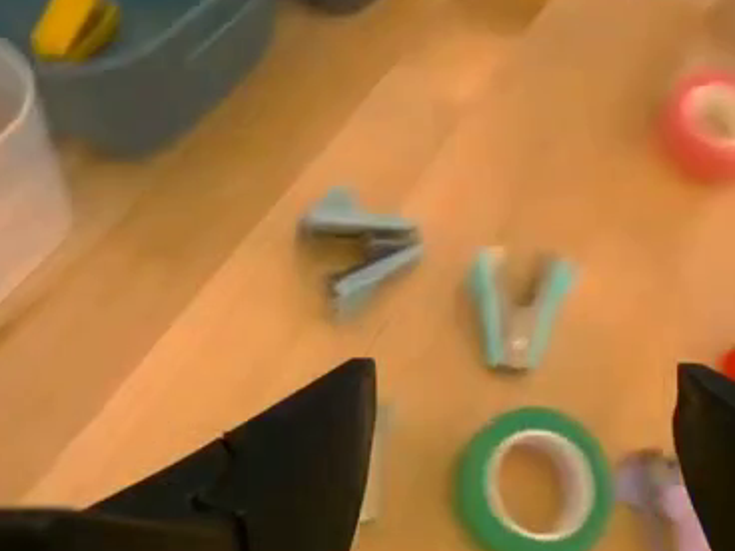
Work out how far left or right the green tape at x=534, y=486 is from the claw. Use cm. Answer in JSON. Positive means right.
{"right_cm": 2.0}
how far ahead of the gripper tips is the green tape at x=534, y=486 along its axis
Use cm. Answer in JSON.
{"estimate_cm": 13.2}
Is 40 cm more than the distance from the fingertips to the teal remover at x=518, y=342? Answer in JSON.
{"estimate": true}
